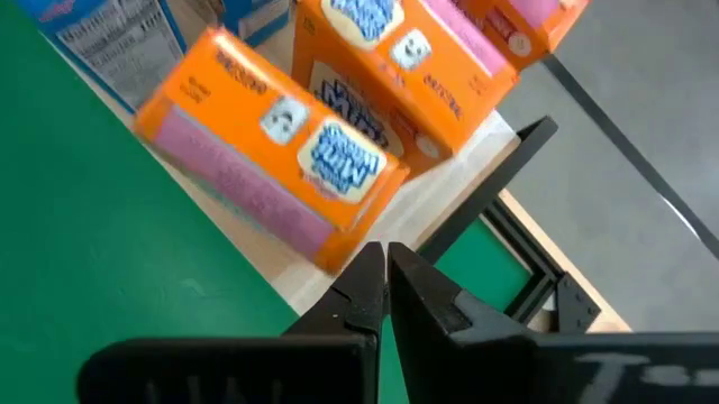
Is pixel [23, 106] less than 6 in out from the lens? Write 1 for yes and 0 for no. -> 0
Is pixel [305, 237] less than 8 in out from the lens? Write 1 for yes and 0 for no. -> 1
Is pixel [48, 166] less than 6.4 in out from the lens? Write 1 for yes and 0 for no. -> 0
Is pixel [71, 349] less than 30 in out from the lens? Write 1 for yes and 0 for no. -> 1
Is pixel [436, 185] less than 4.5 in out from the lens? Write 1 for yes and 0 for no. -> 0
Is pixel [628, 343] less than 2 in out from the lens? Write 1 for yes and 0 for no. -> 1
